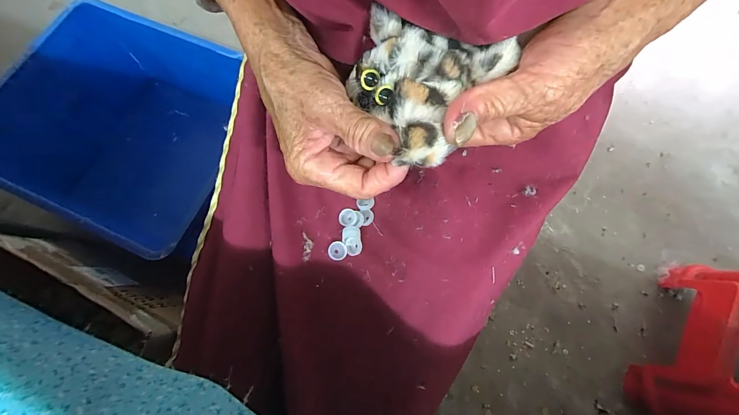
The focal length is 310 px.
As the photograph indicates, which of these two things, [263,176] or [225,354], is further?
[263,176]

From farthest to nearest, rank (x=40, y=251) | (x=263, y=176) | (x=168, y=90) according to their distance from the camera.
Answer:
(x=168, y=90) → (x=40, y=251) → (x=263, y=176)

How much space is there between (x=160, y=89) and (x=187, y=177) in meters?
0.29

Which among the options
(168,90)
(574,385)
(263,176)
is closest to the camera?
(263,176)

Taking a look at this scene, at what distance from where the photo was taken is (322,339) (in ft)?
0.81

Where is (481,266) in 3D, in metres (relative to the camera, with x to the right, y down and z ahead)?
(0.082, 0.043, 0.228)

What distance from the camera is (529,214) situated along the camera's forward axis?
23.8 cm

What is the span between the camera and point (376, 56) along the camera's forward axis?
7.40 inches

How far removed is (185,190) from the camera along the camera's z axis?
97.2 cm

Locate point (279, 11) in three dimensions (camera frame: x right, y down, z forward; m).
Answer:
(-0.062, -0.136, 0.217)

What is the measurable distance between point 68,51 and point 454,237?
3.685 feet

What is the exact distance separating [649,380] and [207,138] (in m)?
1.40

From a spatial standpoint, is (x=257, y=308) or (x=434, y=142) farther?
(x=257, y=308)

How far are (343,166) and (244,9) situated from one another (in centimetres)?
12.3

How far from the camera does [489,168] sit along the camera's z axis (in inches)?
10.08

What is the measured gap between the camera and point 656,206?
921 mm

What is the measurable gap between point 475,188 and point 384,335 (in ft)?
0.45

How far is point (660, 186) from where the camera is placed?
937 mm

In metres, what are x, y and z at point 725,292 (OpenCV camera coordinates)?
(0.778, 0.186, 0.683)

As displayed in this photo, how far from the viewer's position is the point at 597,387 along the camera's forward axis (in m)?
0.77

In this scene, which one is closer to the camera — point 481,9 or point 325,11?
point 481,9

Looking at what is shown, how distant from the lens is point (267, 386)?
223 millimetres

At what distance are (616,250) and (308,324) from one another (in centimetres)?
98.4
